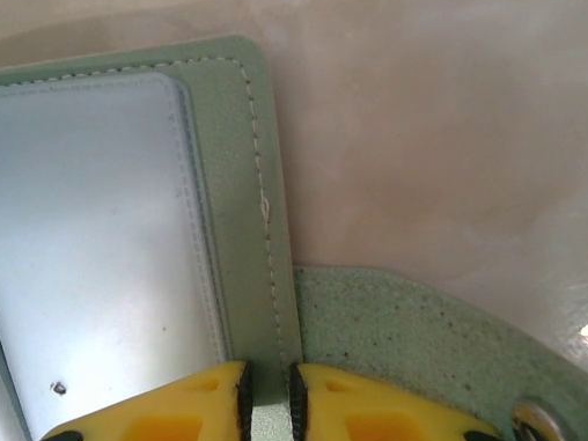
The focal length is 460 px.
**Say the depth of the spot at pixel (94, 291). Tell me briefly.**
That's 9.0cm.

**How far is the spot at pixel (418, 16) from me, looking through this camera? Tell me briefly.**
It's 6.7cm away.

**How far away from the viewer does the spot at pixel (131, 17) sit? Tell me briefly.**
Its depth is about 7.9cm.

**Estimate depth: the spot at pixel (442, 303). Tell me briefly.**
7.8cm or so.

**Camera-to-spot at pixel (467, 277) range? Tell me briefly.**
It's roughly 7.8cm from the lens.

